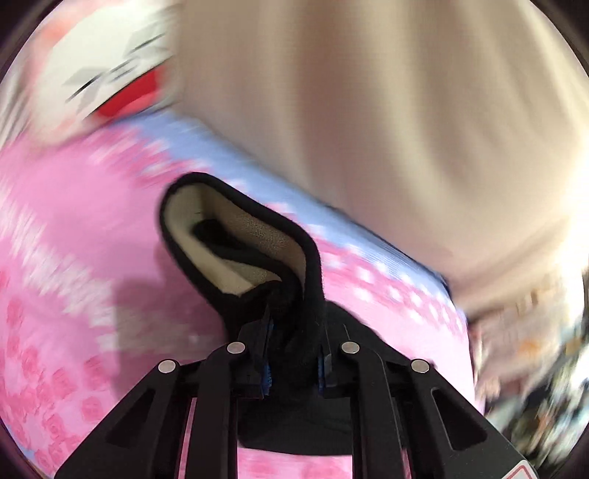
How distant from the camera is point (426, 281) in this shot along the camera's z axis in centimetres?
62.8

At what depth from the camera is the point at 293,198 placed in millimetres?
509

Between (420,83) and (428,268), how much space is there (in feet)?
1.762

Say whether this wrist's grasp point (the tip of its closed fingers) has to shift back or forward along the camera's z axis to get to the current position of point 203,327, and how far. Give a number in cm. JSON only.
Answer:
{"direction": "forward", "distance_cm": 11.8}

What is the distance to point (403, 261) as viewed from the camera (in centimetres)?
60.7

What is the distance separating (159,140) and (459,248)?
2.456 ft

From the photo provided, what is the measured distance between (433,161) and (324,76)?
0.775 ft

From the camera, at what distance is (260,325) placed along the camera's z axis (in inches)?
3.61

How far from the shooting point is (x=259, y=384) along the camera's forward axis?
0.204ft

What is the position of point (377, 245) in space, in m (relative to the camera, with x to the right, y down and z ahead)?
(0.214, -0.003, 0.578)

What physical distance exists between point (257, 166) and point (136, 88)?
0.346 m

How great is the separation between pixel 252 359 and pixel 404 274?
0.603 metres

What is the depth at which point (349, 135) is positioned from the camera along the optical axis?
0.354 m

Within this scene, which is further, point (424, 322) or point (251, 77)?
point (424, 322)

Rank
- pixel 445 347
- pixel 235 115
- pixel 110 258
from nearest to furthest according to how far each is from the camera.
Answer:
pixel 110 258 < pixel 235 115 < pixel 445 347

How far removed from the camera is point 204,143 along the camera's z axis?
0.452 metres

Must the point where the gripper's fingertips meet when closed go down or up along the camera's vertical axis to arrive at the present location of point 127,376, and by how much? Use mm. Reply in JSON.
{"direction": "down", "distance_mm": 102}

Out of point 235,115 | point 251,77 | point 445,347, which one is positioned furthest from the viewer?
point 445,347

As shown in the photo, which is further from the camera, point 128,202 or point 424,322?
point 424,322

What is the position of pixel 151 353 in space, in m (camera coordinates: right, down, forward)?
(-0.160, 0.117, 0.194)

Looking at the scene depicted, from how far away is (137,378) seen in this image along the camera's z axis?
16.7 centimetres

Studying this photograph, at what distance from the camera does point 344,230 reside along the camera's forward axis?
0.545 m

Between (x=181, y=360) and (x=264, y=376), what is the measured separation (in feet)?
0.667

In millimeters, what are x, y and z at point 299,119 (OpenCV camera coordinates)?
(5, -237, 376)

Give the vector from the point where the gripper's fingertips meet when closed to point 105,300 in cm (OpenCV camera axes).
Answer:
(-22.3, 2.8, 6.0)

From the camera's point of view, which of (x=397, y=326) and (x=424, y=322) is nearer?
(x=397, y=326)

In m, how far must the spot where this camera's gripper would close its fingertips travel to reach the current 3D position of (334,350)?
0.056
